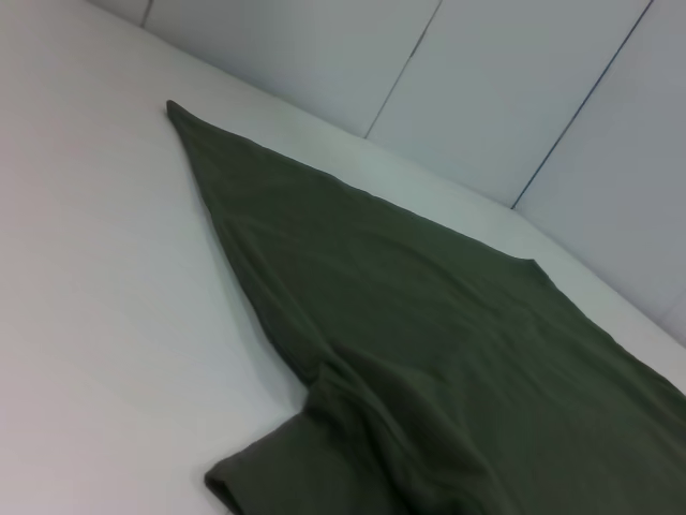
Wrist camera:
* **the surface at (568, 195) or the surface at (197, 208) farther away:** surface at (568, 195)
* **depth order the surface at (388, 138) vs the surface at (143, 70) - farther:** surface at (388, 138)
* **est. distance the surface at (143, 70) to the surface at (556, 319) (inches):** 20.5
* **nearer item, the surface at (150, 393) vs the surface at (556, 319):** surface at (150, 393)
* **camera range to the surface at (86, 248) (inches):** 12.7
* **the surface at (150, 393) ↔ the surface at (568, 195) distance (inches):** 44.5
